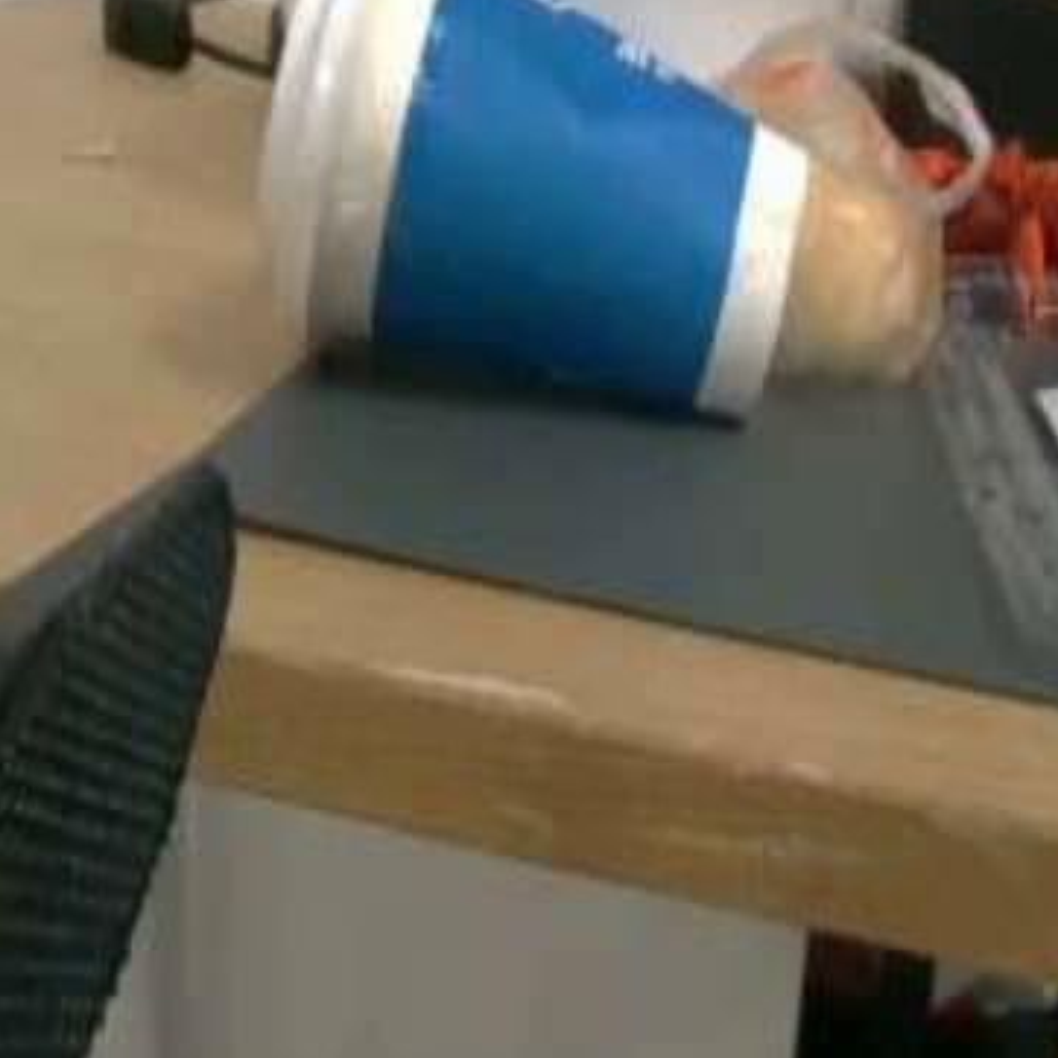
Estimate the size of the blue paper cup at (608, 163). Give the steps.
Physical size ≈ 12.3 cm
Opposite edges: (276, 101), (802, 200)
Apparent size = sqrt((802 - 276)^2 + (200 - 101)^2) = 535 px
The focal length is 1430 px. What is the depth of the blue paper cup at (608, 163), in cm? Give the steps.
Distance from the camera = focal length * physical size / apparent size = 1430 * 12.3 / 535 = 32.9 cm
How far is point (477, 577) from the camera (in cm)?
26.9
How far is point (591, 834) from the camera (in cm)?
23.7
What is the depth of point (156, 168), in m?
0.495
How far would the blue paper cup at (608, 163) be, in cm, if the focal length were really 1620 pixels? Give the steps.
Distance from the camera = focal length * physical size / apparent size = 1620 * 12.3 / 535 = 37.2 cm
